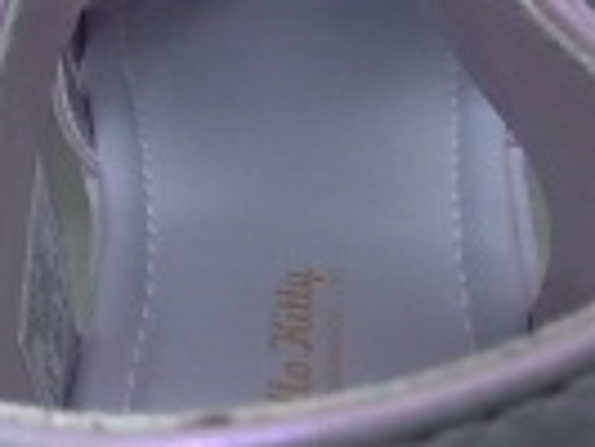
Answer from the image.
depth to the spot at pixel (114,42) - 15.7 centimetres.
the spot at pixel (216,33) depth value - 16.1 centimetres.
depth to the spot at pixel (243,55) - 15.6 centimetres.
camera-to-spot at pixel (163,194) distance - 13.1 centimetres.
